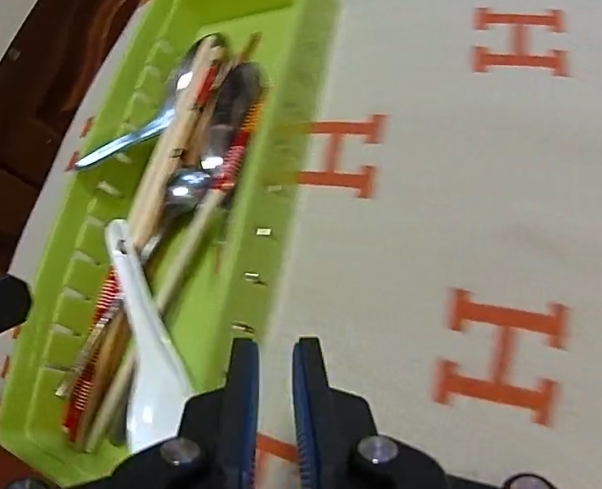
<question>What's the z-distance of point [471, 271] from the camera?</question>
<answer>0.188 m</answer>
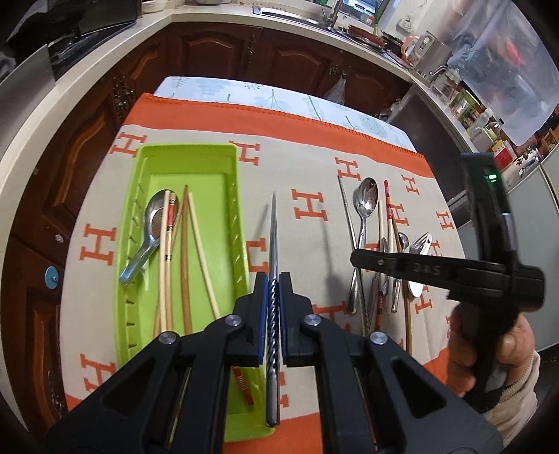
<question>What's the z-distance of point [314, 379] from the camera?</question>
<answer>0.180 m</answer>
